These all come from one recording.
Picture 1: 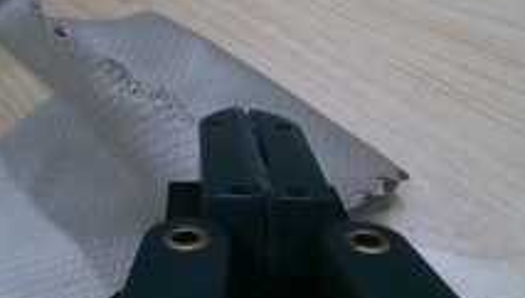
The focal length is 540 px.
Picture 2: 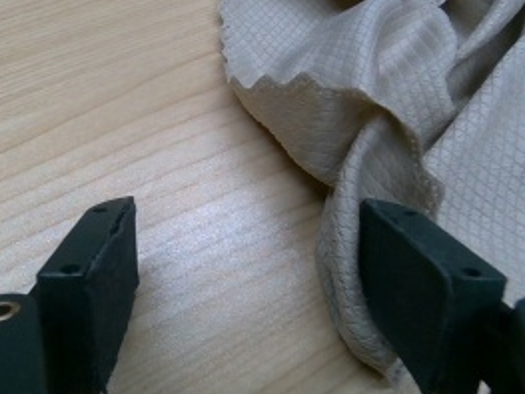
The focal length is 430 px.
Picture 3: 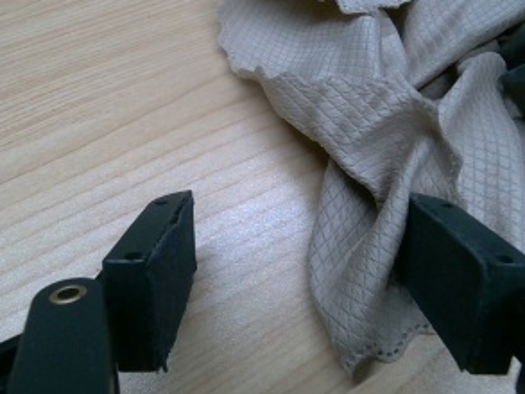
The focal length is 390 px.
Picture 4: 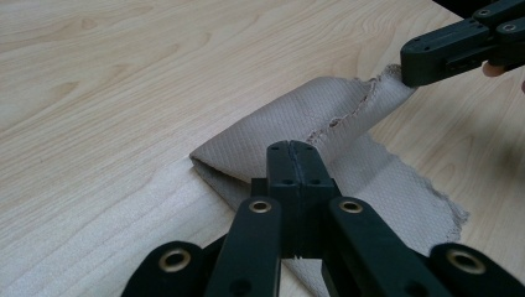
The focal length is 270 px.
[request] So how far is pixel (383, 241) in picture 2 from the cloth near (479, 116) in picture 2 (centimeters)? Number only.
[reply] 4.7
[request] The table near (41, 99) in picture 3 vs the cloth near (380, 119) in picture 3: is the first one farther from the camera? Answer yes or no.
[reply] Yes.
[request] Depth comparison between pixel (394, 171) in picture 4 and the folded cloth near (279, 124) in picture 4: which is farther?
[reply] pixel (394, 171) in picture 4
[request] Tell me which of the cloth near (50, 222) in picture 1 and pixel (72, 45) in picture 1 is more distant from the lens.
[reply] cloth near (50, 222) in picture 1
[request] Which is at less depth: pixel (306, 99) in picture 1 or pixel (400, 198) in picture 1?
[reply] pixel (400, 198) in picture 1
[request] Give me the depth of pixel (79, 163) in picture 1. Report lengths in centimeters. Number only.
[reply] 19.1
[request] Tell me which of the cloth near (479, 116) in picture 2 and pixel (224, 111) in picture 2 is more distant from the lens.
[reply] pixel (224, 111) in picture 2
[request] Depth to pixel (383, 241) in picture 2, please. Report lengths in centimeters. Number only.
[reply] 8.6
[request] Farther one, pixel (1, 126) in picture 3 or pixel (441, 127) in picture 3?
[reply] pixel (1, 126) in picture 3
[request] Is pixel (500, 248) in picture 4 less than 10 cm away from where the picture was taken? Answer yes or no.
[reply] No.
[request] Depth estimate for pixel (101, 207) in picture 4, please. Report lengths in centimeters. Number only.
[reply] 14.5
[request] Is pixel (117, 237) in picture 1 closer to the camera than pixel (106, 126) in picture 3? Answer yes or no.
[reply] No.
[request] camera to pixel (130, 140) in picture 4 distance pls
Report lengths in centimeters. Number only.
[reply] 17.1
